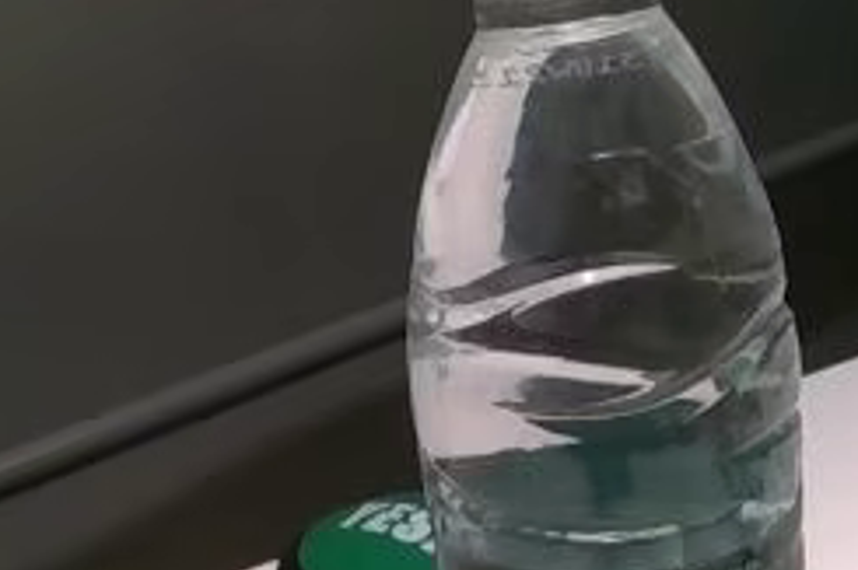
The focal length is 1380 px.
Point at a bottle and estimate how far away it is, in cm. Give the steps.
Location: (600, 319)
Edges: (419, 434), (797, 424)
Size in pixels = √((797 − 419)² + (434 − 424)²) = 378 px
Real size ≈ 6.0 cm
Distance = focal length × real size ÷ size in pixels = 1380 × 6.0 ÷ 378 = 21.9 cm
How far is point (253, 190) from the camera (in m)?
1.001
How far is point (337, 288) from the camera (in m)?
1.057
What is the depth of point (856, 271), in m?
1.342
